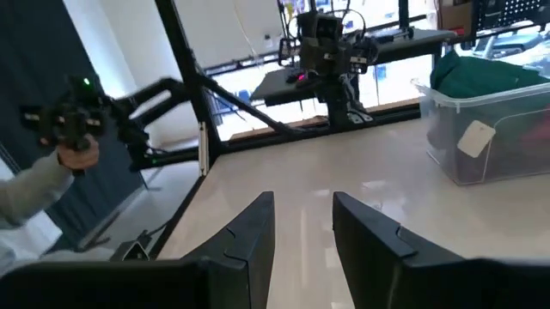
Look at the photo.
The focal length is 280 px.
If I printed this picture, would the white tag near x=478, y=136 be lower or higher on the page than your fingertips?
higher
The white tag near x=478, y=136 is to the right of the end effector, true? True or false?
true
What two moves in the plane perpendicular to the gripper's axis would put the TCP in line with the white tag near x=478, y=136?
right by 28.7 centimetres, then down by 6.1 centimetres
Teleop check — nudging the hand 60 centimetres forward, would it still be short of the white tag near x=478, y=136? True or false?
false
